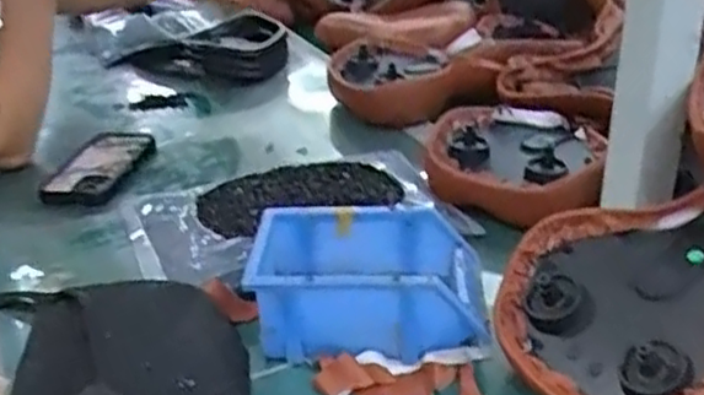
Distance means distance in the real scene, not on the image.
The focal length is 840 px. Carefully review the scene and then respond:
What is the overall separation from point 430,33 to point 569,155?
1.535 feet

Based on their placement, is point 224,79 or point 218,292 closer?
point 218,292

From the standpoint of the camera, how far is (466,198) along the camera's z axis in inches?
33.15

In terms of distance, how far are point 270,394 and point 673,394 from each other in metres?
0.28

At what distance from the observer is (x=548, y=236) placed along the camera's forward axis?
2.055ft

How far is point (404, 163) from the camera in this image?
3.028 ft

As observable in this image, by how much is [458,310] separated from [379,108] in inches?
22.17

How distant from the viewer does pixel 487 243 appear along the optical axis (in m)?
0.81

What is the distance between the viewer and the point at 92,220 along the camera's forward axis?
2.933ft

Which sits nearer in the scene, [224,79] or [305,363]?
[305,363]

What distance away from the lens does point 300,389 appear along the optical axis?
24.39 inches

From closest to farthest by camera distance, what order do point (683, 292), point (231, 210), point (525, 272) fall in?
point (683, 292) < point (525, 272) < point (231, 210)

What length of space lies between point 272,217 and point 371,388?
0.18 meters

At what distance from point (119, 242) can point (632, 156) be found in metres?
0.49

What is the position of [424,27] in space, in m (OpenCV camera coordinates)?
(0.111, -0.260, 1.301)

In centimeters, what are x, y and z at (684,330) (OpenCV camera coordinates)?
(21.7, 8.7, 54.8)

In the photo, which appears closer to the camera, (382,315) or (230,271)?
(382,315)

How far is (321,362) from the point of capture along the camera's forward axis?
62.4cm

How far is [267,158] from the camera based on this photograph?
1.06 metres

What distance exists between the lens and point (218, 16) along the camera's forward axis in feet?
4.76

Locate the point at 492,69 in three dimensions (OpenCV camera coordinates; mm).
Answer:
(185, -170, 1122)

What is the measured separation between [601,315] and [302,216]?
0.851ft

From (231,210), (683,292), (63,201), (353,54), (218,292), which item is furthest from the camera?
(353,54)
